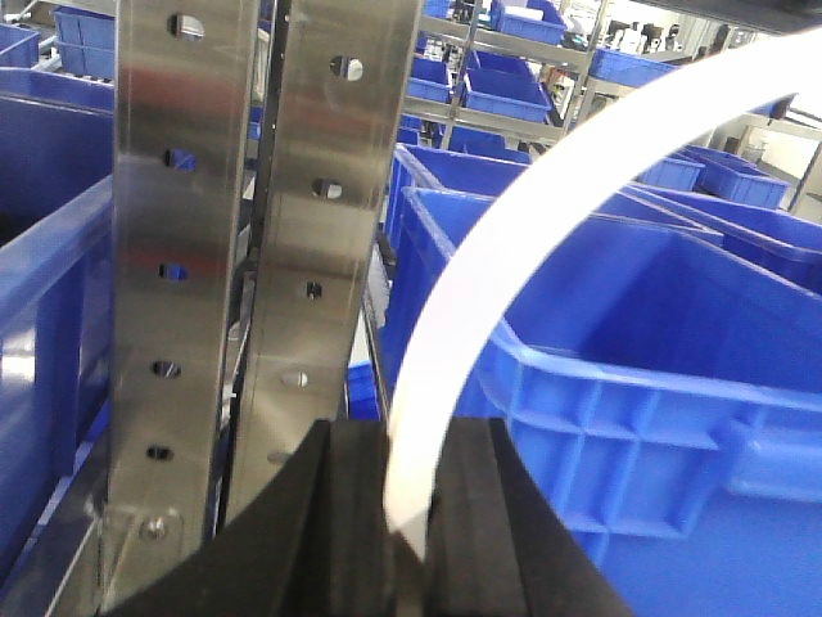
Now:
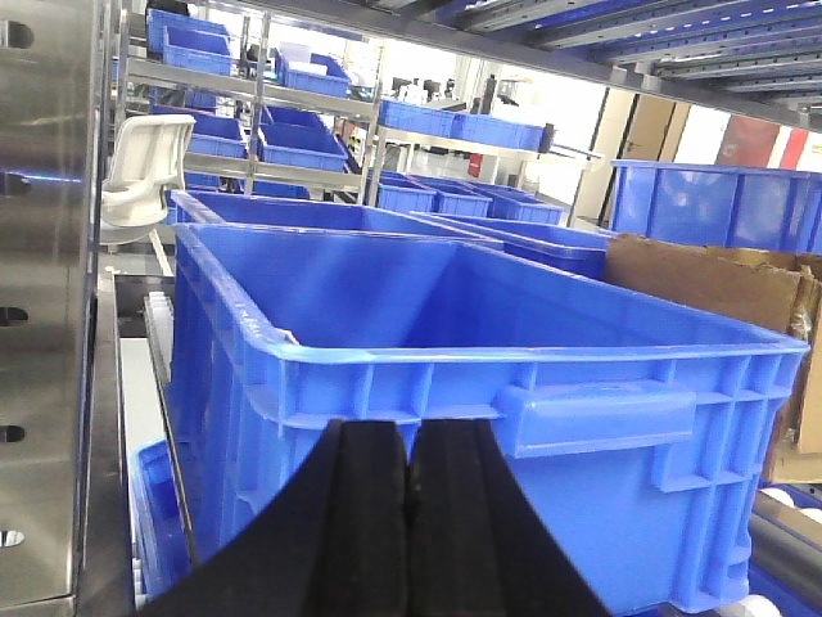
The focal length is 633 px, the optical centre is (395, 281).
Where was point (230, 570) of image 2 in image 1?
on the gripper
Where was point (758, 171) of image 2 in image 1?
out of view
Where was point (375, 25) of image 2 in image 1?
out of view
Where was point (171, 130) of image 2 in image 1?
hidden
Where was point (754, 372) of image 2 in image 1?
out of view
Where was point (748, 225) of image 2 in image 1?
out of view
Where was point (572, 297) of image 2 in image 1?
[802, 316]
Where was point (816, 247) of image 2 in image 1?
out of view
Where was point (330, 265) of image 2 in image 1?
hidden
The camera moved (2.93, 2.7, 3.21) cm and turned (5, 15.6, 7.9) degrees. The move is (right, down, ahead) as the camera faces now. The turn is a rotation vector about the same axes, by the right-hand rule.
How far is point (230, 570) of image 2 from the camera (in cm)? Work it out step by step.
In image 1: it moves with the camera, so can't triangulate
Depth by eye ≈ 7.6 cm
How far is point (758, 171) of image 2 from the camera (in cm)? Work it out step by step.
In image 1: out of view, so can't triangulate
Depth by eye ≈ 112.3 cm
